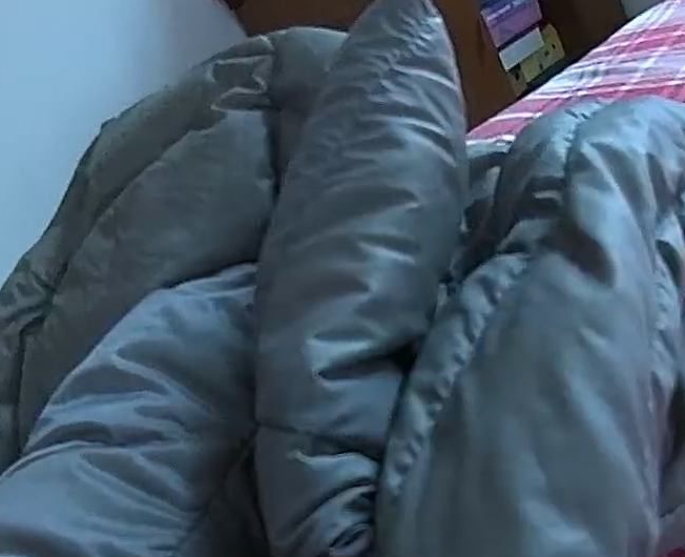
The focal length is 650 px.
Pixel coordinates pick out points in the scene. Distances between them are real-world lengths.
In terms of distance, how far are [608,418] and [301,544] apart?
0.050 meters

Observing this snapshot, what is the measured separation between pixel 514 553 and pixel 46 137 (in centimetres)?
172.2

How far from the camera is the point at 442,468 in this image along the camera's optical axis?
8.1 cm

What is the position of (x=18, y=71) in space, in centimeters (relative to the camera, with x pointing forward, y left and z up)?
(146.7, 82.5, 57.2)

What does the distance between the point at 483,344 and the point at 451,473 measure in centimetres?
2.1

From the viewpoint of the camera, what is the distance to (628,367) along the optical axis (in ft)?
0.270

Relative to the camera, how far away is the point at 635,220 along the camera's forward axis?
10.3 cm

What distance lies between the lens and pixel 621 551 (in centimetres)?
6.8

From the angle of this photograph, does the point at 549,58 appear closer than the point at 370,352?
No

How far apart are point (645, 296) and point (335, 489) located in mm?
57

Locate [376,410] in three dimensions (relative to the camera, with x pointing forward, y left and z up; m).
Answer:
(0.099, -0.005, -0.021)

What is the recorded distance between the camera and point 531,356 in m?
0.085

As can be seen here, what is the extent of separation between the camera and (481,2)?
170.5 cm

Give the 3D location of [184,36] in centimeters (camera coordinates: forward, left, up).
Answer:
(170.3, 44.0, 69.9)

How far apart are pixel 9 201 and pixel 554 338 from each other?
169.8cm

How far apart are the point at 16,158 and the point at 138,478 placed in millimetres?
1640

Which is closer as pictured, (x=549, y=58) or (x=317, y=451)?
(x=317, y=451)

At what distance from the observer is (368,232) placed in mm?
110

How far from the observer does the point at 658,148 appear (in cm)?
11.7

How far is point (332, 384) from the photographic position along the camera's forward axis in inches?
3.99
